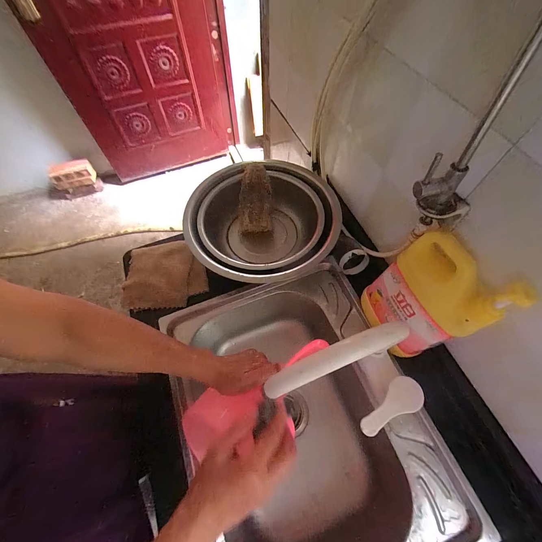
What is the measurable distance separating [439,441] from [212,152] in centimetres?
186.4

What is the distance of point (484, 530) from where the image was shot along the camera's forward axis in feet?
1.25

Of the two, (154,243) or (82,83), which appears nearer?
(154,243)

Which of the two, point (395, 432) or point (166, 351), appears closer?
point (166, 351)

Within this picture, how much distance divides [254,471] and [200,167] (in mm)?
1880

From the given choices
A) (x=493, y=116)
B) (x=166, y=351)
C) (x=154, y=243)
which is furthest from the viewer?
(x=154, y=243)

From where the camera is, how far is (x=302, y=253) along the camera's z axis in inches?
21.04

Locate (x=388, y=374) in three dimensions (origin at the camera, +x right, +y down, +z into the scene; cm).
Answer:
(19.9, 17.5, 43.4)

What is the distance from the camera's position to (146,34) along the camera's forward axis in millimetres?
1131

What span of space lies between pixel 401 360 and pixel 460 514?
0.752 ft

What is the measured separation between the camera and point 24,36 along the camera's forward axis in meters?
0.91

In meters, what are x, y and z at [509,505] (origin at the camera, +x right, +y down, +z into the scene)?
(0.355, 0.349, 0.381)

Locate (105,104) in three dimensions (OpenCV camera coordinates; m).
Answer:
(-0.807, -0.815, 1.249)

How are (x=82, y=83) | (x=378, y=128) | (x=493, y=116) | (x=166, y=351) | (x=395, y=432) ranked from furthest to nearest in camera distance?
(x=82, y=83) → (x=378, y=128) → (x=395, y=432) → (x=166, y=351) → (x=493, y=116)

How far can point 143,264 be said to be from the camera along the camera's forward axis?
1.929 feet

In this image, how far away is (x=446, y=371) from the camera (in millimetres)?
452

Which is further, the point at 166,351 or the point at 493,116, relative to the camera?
the point at 166,351

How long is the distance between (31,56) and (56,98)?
0.15 metres

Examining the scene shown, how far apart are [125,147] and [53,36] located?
566 millimetres

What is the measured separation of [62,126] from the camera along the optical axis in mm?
1231

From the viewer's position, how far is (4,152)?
4.288 ft

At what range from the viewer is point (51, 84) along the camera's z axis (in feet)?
3.47

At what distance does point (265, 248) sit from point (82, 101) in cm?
134.4
